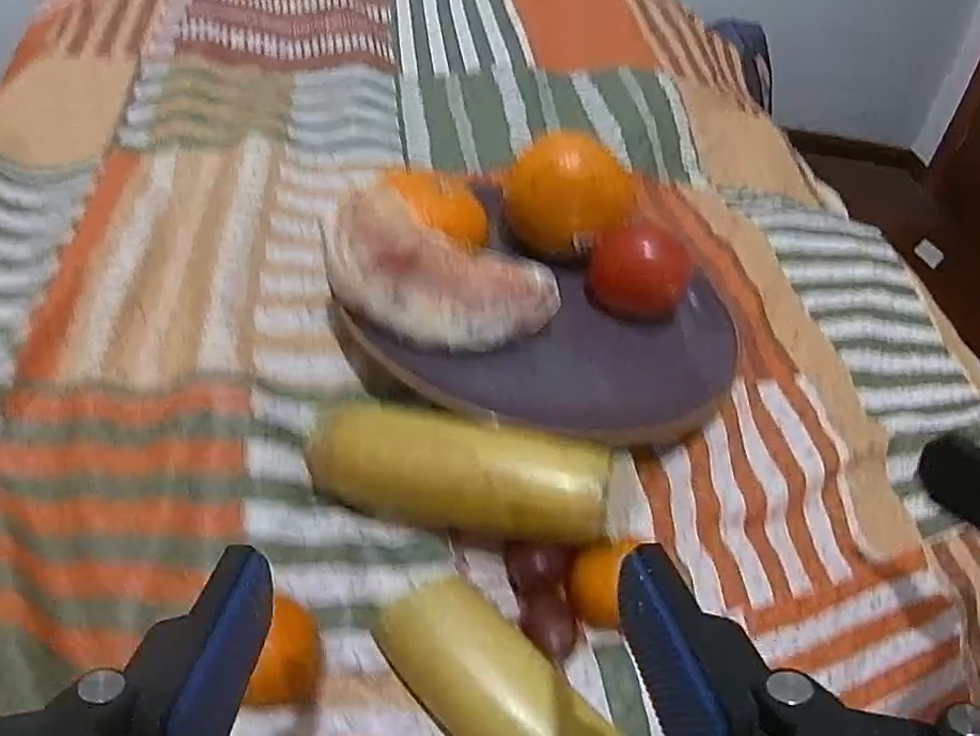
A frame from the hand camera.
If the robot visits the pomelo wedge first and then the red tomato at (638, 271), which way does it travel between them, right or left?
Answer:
right
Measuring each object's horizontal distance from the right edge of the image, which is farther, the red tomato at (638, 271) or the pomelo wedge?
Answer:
the pomelo wedge
